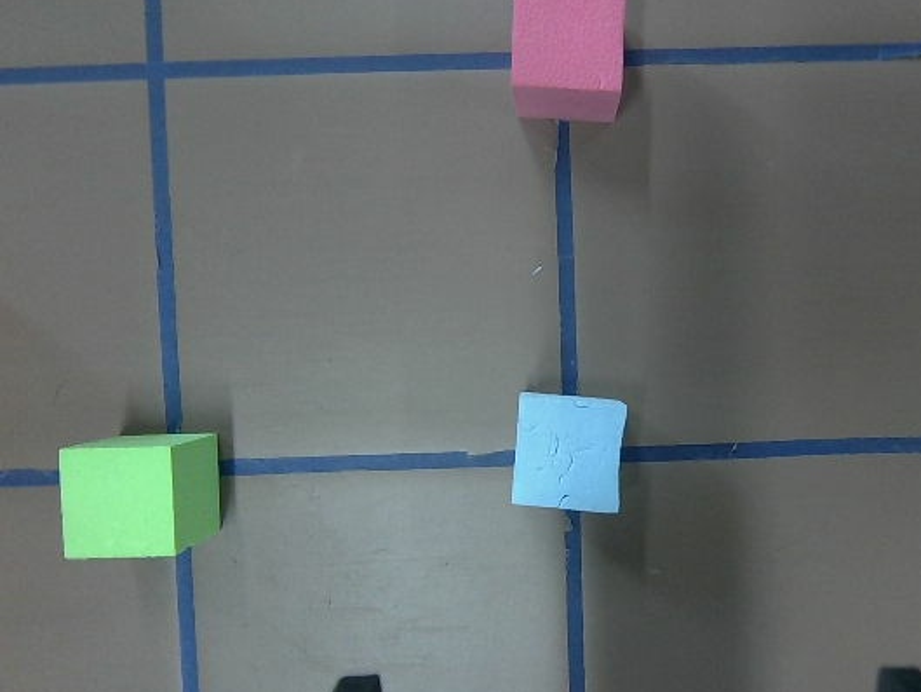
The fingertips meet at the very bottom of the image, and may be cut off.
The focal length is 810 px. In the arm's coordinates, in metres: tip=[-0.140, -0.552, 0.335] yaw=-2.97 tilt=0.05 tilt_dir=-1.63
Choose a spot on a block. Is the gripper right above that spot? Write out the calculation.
Block: pixel (141, 495)
Spot straight below the gripper: (578, 472)
Offset right in the picture ≈ -0.244 m
Offset up in the picture ≈ -0.008 m
Picture right, in the arm's axes = (cos(yaw), sin(yaw)) = (cos(-2.97), sin(-2.97)) = (-0.985, -0.171)
Picture up, in the arm's axes = (-sin(yaw), cos(yaw)) = (0.171, -0.985)
Move = offset right · picture right + offset up · picture up = -0.244 · (-0.985, -0.171) + (-0.008) · (0.171, -0.985) = (0.239, 0.050) m
New position = tip + move = (-0.140, -0.552) + (0.239, 0.050) = (0.099, -0.502) m
Length of the move = √(0.239² + 0.050²) = 0.244 m
Lined up (within 0.02 m)? 0.244 ≥ 0.02, so no
